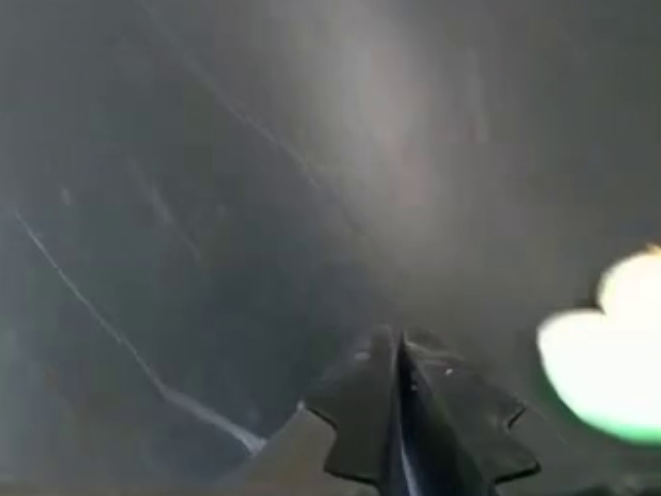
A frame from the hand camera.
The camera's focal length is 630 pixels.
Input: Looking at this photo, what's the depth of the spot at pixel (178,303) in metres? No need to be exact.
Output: 0.13 m.
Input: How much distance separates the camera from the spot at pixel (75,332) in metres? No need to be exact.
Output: 0.13 m.
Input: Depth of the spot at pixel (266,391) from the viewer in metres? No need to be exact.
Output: 0.12 m.
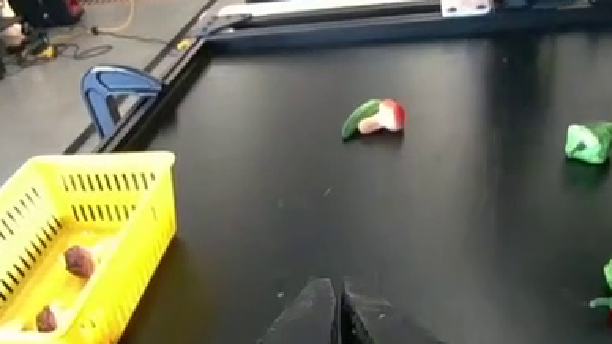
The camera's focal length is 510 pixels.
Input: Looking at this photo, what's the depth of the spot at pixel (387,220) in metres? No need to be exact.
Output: 0.33 m.
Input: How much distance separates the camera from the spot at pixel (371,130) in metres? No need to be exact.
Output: 0.42 m.
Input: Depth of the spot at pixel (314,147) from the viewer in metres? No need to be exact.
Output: 0.42 m.
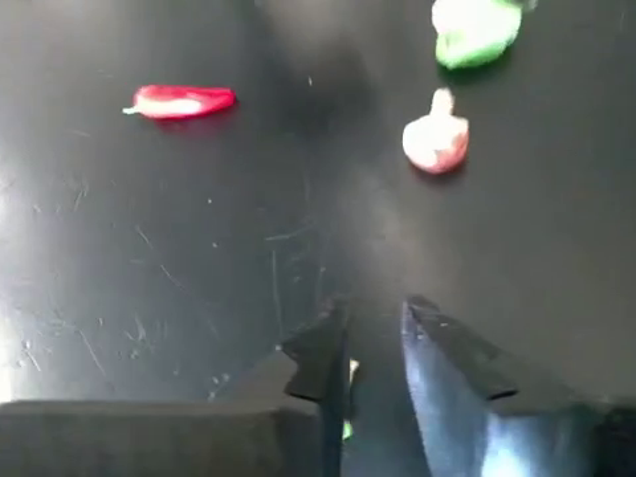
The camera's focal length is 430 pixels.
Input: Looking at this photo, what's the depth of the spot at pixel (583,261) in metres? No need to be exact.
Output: 0.16 m.
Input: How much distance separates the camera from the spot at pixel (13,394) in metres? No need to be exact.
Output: 0.21 m.
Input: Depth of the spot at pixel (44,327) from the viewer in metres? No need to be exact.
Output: 0.22 m.
